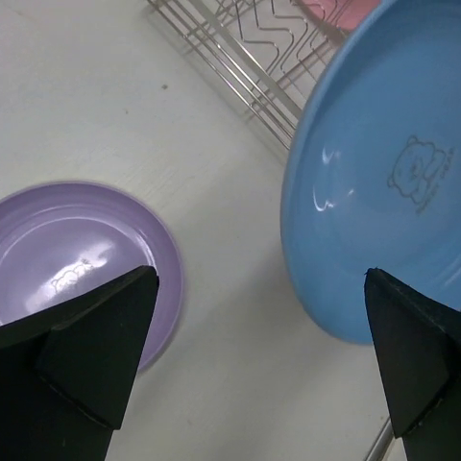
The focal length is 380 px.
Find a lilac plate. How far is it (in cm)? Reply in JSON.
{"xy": [52, 242], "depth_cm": 36.8}
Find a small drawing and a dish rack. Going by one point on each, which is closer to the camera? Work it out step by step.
Small drawing: at (419, 163), depth ~ 21.7 cm
Dish rack: at (270, 48), depth ~ 49.7 cm
Compare the depths: 21.7 < 49.7
Answer: small drawing
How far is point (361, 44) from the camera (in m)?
0.17
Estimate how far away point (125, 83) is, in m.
0.42
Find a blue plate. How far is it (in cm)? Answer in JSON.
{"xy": [429, 139], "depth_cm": 21.4}
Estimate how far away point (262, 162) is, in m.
0.47
